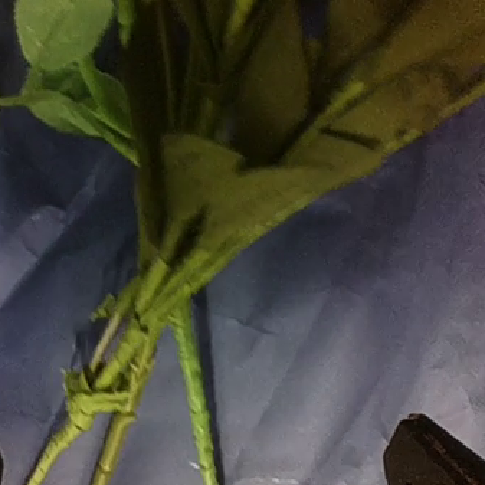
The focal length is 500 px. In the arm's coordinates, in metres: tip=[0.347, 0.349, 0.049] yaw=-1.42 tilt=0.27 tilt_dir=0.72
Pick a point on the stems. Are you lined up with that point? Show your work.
Stems: at (190, 364)
Going straight down, the gripper lands at: (225, 335)
Gap right in the picture ≈ -0.011 m
Gap up in the picture ≈ -0.012 m
Picture right, in the arm's axes = (cos(yaw), sin(yaw)) = (cos(-1.42), sin(-1.42)) = (0.150, -0.989)
Picture up, in the arm's axes = (-sin(yaw), cos(yaw)) = (0.989, 0.150)
Move = gap right · picture right + gap up · picture up = -0.011 · (0.150, -0.989) + (-0.012) · (0.989, 0.150) = (-0.014, 0.009) m
New position = tip + move = (0.347, 0.349) + (-0.014, 0.009) = (0.333, 0.358) m
Length of the move = √((-0.014)² + 0.009²) = 0.017 m
Lined up (within 0.02 m)? 0.017 < 0.02, so yes
